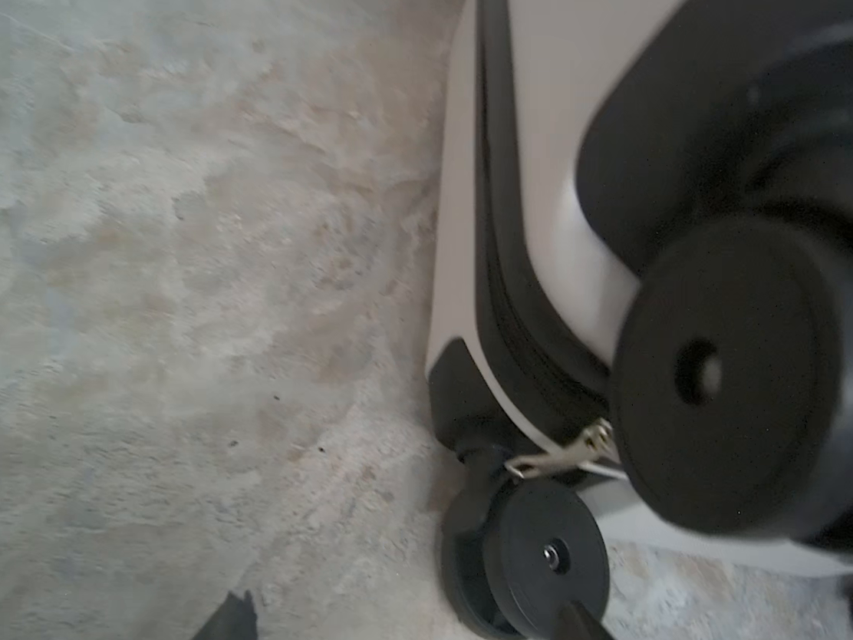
(1) does the gripper need to shift left to line up with the black wheel near [547, 565]
(Y/N)
Solution: N.
(2) 18 centimetres forward along the gripper axis — would that still leave it short of the black wheel near [547, 565]? (Y/N)
Solution: N.
